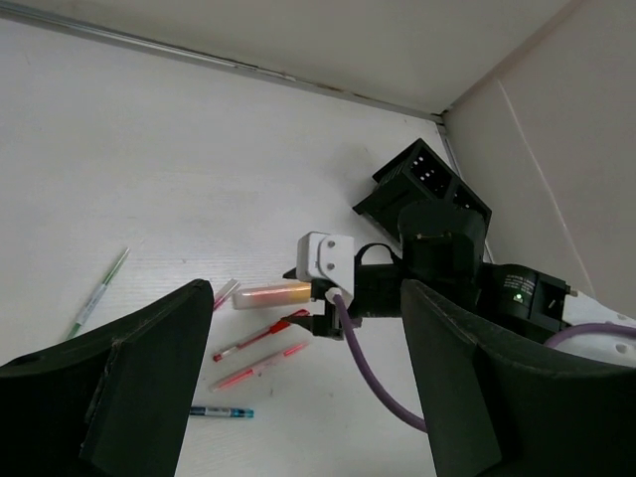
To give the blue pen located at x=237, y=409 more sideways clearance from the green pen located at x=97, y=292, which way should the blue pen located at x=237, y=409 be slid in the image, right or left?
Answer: Right
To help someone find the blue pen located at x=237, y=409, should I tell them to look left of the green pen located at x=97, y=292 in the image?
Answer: No
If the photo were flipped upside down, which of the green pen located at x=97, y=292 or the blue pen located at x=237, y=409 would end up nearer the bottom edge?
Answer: The green pen
